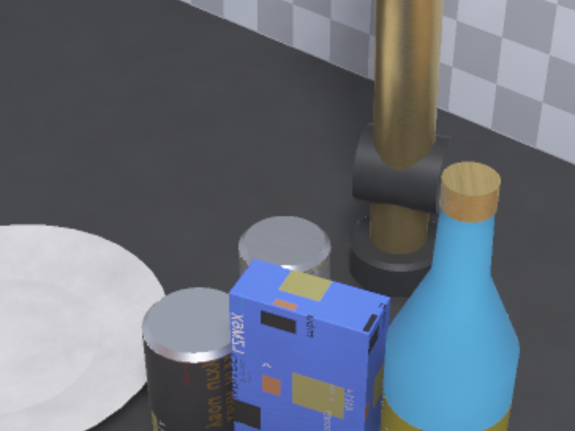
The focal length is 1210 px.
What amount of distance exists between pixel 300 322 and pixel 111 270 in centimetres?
32.1

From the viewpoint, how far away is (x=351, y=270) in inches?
39.87

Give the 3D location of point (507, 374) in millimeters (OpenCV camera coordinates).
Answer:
(122, 88, 665)

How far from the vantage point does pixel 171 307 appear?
2.704 feet

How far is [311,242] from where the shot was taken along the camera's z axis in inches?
33.90

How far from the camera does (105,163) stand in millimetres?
1154

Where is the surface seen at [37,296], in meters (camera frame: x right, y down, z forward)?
(-0.206, 0.066, 0.995)

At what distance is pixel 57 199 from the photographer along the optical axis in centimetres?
110.8

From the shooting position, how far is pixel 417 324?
65.8cm

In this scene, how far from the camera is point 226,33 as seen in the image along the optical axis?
1.35 m

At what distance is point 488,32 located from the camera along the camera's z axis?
3.754 feet

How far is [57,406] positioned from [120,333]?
8.6 cm

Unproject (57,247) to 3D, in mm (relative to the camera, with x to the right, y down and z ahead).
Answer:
(-195, 27, 1030)

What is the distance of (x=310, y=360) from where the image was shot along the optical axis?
29.15 inches
